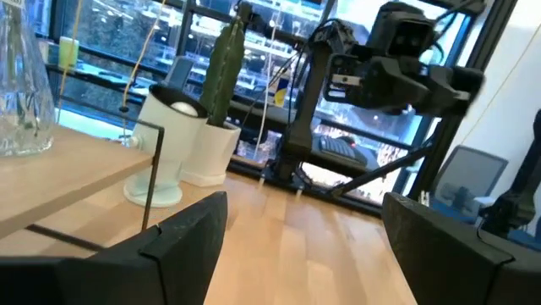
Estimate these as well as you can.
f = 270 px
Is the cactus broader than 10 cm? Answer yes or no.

no

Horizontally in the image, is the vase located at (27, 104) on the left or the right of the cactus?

left

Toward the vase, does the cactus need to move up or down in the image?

down

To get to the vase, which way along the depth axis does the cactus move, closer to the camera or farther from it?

closer

